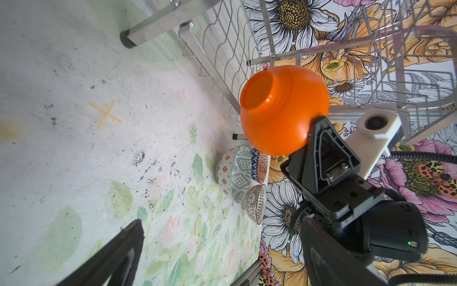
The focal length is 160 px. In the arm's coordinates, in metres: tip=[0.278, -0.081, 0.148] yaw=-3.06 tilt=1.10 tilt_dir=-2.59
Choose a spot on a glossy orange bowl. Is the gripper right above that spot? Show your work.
Glossy orange bowl: at (284, 98)
Going straight down, the gripper lands at: (100, 188)
Offset right in the image: about 0.099 m
Offset up in the image: about 0.085 m
Image right, in the arm's axes = (cos(yaw), sin(yaw)) = (cos(-3.06), sin(-3.06)) = (-0.997, -0.082)
Image up, in the arm's axes = (-sin(yaw), cos(yaw)) = (0.082, -0.997)
Move = offset right * image right + offset up * image up = 0.099 * (-0.997, -0.082) + 0.085 * (0.082, -0.997) = (-0.092, -0.093) m
Target = tip + move = (0.278, -0.081) + (-0.092, -0.093) = (0.186, -0.174) m
Distance to move = sqrt((-0.092)^2 + (-0.093)^2) = 0.131 m
Lined up (within 0.02 m)? 0.131 >= 0.02, so no
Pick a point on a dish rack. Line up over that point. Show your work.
Dish rack: at (218, 37)
Going straight down, the gripper lands at: (100, 188)
Offset right in the image: about 0.227 m
Offset up in the image: about 0.239 m
Image right, in the arm's axes = (cos(yaw), sin(yaw)) = (cos(-3.06), sin(-3.06)) = (-0.997, -0.082)
Image up, in the arm's axes = (-sin(yaw), cos(yaw)) = (0.082, -0.997)
Move = offset right * image right + offset up * image up = 0.227 * (-0.997, -0.082) + 0.239 * (0.082, -0.997) = (-0.207, -0.257) m
Target = tip + move = (0.278, -0.081) + (-0.207, -0.257) = (0.071, -0.338) m
Distance to move = sqrt((-0.207)^2 + (-0.257)^2) = 0.330 m
Lined up before the move (within 0.02 m)? 0.330 >= 0.02, so no
